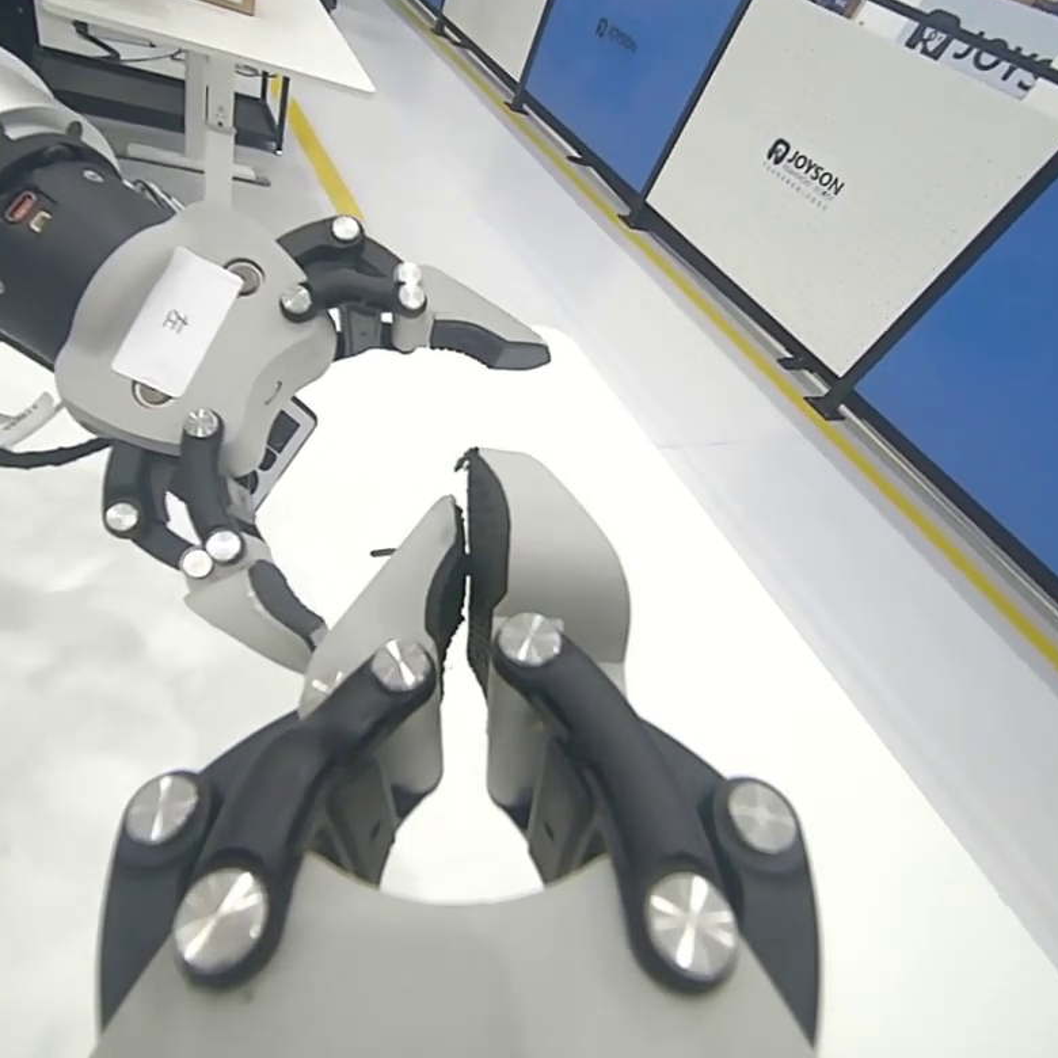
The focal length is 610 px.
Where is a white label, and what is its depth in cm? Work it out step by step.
Pixel: (174, 330)
Opposite edges: (145, 383), (210, 262)
Size in the image = √((210 − 145)² + (383 − 262)²) = 137 px
Physical size ≈ 4.3 cm
Depth = focal length × physical size / size in the image = 610 × 4.3 / 137 = 19.1 cm
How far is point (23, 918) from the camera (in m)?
0.23
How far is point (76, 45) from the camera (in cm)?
208.6
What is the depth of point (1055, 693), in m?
1.58
